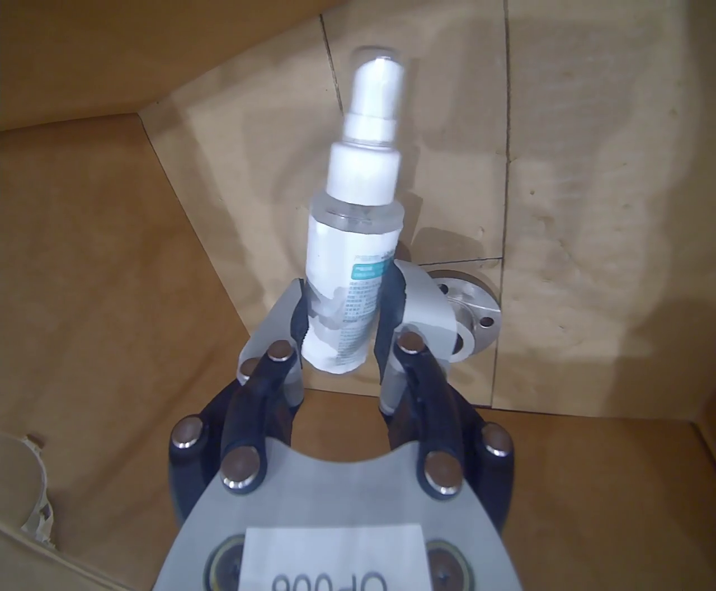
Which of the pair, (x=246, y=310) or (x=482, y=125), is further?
(x=246, y=310)

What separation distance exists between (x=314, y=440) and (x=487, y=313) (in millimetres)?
144

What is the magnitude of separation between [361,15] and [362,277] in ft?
0.310

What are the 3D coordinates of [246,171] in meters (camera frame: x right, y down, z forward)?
(-0.051, -0.062, 0.140)

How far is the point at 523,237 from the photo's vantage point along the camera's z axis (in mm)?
110

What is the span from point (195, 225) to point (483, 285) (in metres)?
0.173

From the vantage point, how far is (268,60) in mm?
108

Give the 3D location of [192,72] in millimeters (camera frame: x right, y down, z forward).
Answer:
(-67, -97, 114)

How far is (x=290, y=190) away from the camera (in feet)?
0.452

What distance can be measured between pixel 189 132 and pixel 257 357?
12.8 cm

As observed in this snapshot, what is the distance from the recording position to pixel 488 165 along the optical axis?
101 millimetres

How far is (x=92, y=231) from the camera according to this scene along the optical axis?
122 mm

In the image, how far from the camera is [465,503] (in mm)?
56

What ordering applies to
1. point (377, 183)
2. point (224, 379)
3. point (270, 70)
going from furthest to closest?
point (224, 379)
point (270, 70)
point (377, 183)

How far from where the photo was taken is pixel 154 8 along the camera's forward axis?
6.4 cm

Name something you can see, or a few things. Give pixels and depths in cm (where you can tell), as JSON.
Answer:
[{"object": "spray bottle", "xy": [349, 263], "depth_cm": 10.0}, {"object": "white scrap", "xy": [22, 493]}, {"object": "metal flange", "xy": [475, 314], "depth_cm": 12.8}]

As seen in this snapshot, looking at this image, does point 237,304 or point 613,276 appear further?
point 237,304

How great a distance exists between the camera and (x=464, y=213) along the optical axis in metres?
0.114
